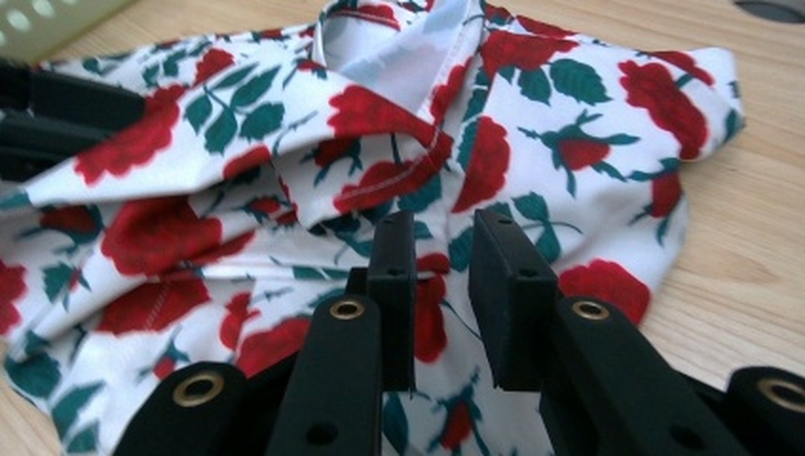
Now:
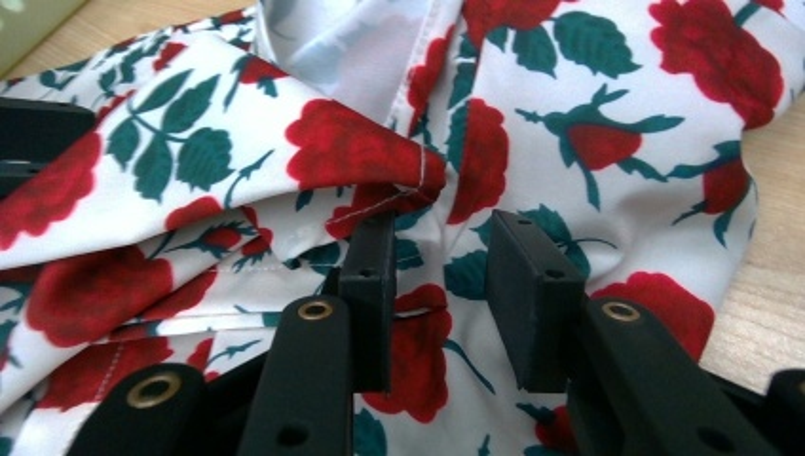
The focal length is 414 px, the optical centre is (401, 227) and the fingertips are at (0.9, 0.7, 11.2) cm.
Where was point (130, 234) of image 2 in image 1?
[193, 182]
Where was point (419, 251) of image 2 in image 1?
[429, 229]
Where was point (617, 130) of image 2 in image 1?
[593, 142]
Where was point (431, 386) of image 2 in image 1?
[433, 335]
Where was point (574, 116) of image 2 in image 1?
[562, 134]
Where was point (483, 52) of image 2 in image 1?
[494, 82]
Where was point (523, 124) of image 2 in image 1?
[523, 139]
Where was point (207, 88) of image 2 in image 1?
[270, 76]
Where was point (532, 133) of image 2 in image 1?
[530, 147]
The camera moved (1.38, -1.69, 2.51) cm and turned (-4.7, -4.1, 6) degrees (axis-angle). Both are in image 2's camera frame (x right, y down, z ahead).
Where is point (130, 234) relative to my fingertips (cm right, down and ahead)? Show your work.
Same point in image 1: (193, 182)
Lens distortion: small
Corrected for the turn = (193, 182) rotated by (4.7, 4.1, -6) degrees = (222, 169)
Parallax in x = 222 - 130 = 92 px
Pixels from centre = 222 - 401 = -179 px
Depth = (focal length × move right - pixels from centre × move ahead) / parallax = (414 × 1.38 - (-179) × 2.51) / 92 = (571.32 - (-449.29)) / 92 = 1020.61 / 92 = 11.1 cm
Right of the camera = (x - centre x) × depth / focal length = (130 - 401) × 11.1 / 414 = -7.3 cm
Down from the camera = (y - centre y) × depth / focal length = (234 - 227) × 11.1 / 414 = 0.2 cm
Offset = (right, down, depth) - fingertips = (-7.3, 0.2, 11.1) - (0.9, 0.7, 11.2) = (-8.2, -0.5, -0.1) cm
Is that point where the fingertips would close? no
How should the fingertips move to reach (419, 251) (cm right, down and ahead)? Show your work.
Same point in image 1: (429, 229)
Lens distortion: small
Corrected for the turn = (429, 229) rotated by (4.7, 4.1, -6) degrees = (457, 190)
Parallax in y = 190 - 251 = -61 px
Pixels from centre = 190 - 227 = -37 px
Depth = (focal length × move down - pixels from centre × move ahead) / parallax = (414 × (-1.69) - (-37) × 2.51) / (-61) = (-699.66 - (-92.87)) / (-61) = -606.79 / (-61) = 9.9 cm
Right of the camera = (x - centre x) × depth / focal length = (419 - 401) × 9.9 / 414 = 0.4 cm
Down from the camera = (y - centre y) × depth / focal length = (251 - 227) × 9.9 / 414 = 0.6 cm
Offset = (right, down, depth) - fingertips = (0.4, 0.6, 9.9) - (0.9, 0.7, 11.2) = (-0.5, -0.1, -1.3) cm
Is that point where the fingertips would close? yes
